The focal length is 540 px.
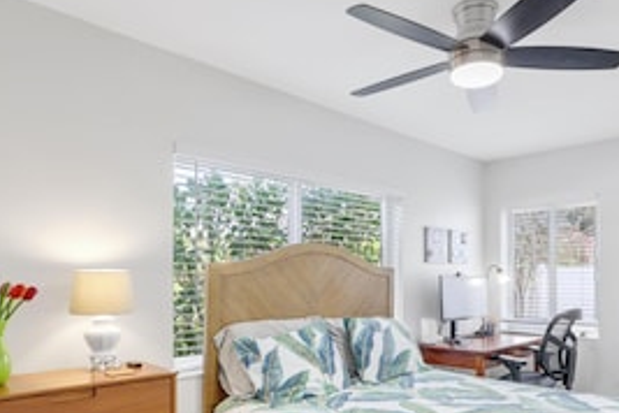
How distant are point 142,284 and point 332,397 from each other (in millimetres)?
1173

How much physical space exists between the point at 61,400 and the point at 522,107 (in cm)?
328

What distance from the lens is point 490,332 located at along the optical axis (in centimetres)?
478

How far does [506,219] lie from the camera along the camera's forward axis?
5239mm

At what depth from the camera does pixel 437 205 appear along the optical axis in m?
4.82

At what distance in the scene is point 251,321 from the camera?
3.27 m

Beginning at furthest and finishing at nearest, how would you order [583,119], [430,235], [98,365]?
[430,235], [583,119], [98,365]

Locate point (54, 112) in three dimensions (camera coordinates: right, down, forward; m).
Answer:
(-1.16, -0.40, 2.81)

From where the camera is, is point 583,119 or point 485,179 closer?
point 583,119

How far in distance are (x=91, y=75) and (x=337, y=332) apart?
1929 mm

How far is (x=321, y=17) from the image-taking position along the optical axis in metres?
2.71

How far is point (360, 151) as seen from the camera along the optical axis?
13.8 ft

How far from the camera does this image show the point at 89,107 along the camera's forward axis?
115 inches

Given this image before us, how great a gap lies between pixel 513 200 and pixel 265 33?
3.23 m

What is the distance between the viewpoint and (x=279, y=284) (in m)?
3.46

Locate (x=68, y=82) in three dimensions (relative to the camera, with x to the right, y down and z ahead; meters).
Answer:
(-1.11, -0.55, 2.87)

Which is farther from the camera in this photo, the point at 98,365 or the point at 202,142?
the point at 202,142

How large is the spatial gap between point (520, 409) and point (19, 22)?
294 cm

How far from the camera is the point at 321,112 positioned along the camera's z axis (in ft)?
13.1

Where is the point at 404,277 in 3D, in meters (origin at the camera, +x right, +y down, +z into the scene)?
(0.83, 0.62, 4.41)

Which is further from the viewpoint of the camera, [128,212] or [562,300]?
[562,300]

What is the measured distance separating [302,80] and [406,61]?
705mm

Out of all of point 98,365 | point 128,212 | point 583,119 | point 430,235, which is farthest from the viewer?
point 430,235
